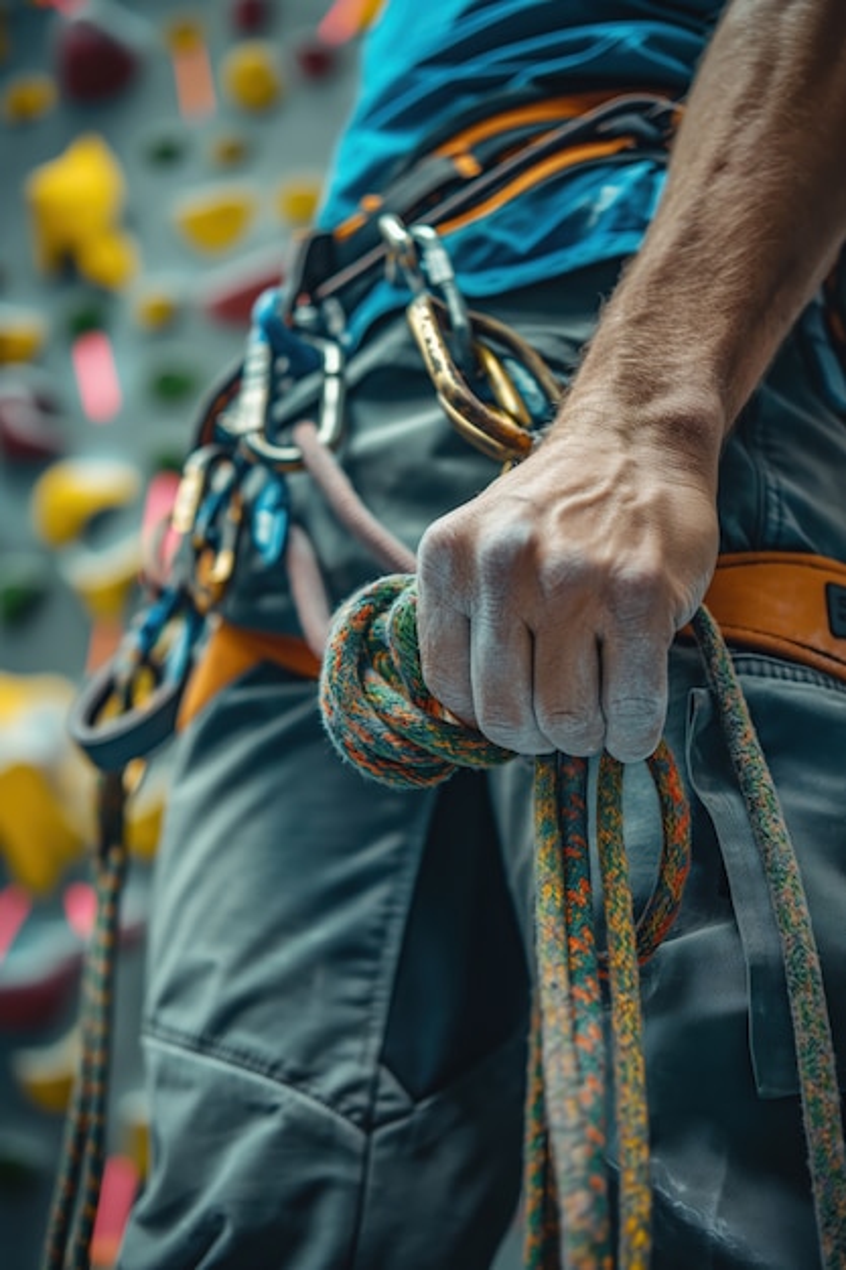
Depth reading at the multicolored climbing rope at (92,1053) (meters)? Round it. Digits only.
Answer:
1.2
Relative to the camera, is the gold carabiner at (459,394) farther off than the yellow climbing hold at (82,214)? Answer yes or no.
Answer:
No
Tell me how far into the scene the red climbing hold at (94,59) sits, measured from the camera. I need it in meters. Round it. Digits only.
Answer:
2.6
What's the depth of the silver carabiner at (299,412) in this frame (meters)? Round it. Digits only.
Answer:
1.2
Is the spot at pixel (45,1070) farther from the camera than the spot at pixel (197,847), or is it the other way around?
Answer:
spot at pixel (45,1070)
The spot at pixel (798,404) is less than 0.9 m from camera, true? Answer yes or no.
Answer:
No
